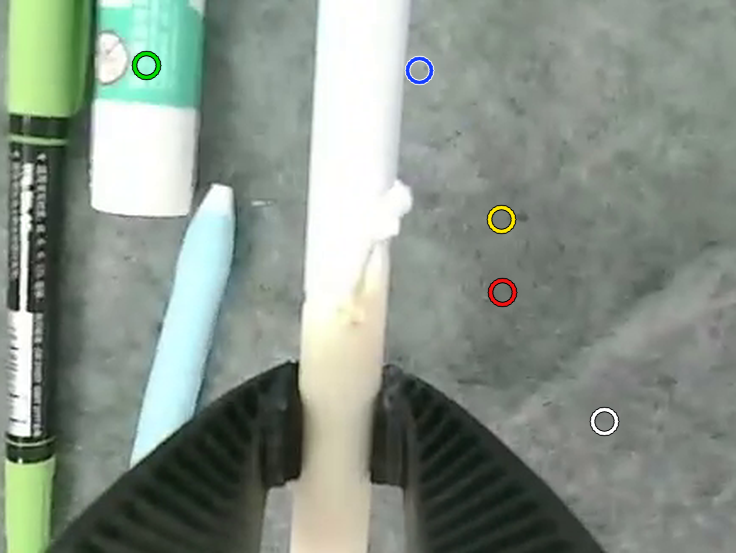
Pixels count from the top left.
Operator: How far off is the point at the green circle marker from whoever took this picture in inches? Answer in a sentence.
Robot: The point at the green circle marker sits 6.1in from the camera.
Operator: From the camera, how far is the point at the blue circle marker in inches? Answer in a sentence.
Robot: The estimated depth of the point at the blue circle marker from the camera is 6.6in.
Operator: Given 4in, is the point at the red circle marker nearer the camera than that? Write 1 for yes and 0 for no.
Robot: 0
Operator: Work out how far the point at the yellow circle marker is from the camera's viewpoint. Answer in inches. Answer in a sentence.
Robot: The estimated depth of the point at the yellow circle marker from the camera is 6.8in.
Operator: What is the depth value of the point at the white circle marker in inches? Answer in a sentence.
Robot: From the viewpoint of this photo, the point at the white circle marker is 7.1in away.
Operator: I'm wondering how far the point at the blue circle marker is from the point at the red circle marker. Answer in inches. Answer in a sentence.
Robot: In the real scene, the point at the red circle marker and the point at the blue circle marker are separated by 2.1in, point to point.
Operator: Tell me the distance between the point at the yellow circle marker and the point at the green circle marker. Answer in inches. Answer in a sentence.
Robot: A string stretched from the point at the yellow circle marker to the point at the green circle marker would measure 3.2in.
